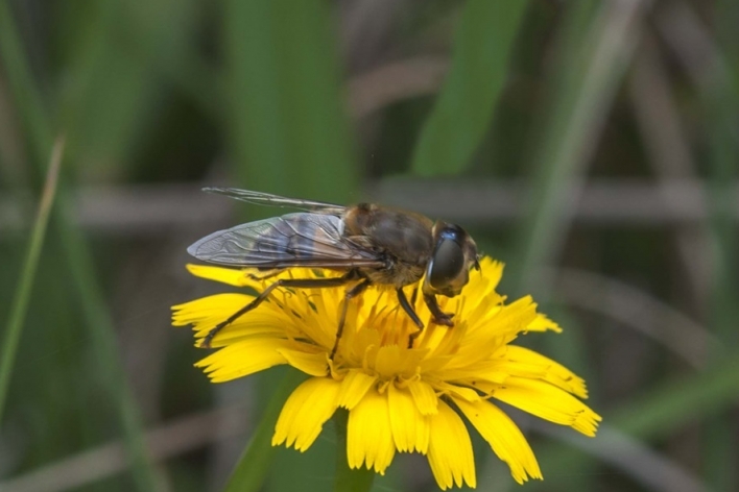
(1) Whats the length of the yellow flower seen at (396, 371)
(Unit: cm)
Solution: 2.3 centimetres
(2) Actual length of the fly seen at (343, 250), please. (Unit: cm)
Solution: 1.6 centimetres
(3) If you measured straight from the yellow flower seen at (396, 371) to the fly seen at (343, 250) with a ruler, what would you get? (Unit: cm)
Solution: 1.1 centimetres
